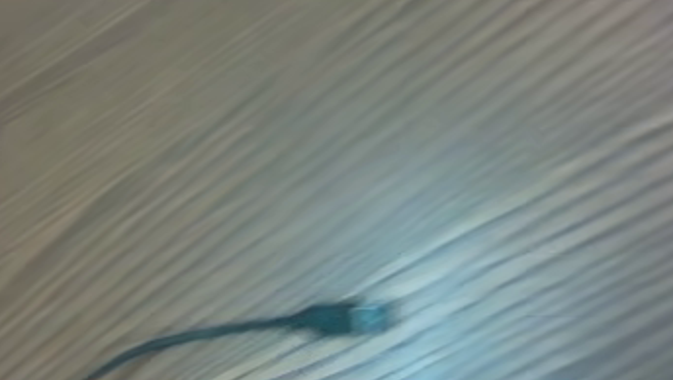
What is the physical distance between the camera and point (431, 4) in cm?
32.4

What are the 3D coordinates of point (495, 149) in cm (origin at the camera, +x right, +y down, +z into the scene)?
(7.0, -1.7, 29.4)

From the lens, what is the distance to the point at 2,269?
343mm

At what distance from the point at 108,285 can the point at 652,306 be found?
251 mm

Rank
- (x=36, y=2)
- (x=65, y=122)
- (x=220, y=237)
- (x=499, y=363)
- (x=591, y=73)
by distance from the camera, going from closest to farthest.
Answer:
(x=499, y=363) → (x=591, y=73) → (x=220, y=237) → (x=65, y=122) → (x=36, y=2)

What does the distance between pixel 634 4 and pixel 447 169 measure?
10.8cm

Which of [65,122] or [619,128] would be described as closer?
[619,128]

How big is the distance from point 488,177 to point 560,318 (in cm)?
6.7

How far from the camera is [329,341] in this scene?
0.937 feet

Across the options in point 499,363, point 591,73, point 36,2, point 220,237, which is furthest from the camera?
point 36,2

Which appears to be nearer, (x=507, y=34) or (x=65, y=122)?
(x=507, y=34)

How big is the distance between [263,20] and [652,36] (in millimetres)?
186

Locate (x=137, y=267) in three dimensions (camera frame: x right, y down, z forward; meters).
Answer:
(-0.104, 0.040, 0.321)

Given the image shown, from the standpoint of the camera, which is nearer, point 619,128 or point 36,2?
point 619,128

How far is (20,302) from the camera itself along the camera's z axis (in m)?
0.333

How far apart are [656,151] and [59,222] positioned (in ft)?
0.970

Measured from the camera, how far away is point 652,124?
280 millimetres

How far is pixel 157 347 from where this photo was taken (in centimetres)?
30.5

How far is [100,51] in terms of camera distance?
0.370m

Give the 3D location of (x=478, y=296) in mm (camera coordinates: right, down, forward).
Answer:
(60, 46, 276)

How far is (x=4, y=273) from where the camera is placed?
34.2 centimetres

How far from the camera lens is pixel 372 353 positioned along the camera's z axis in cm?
27.9

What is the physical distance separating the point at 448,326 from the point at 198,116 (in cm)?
16.9
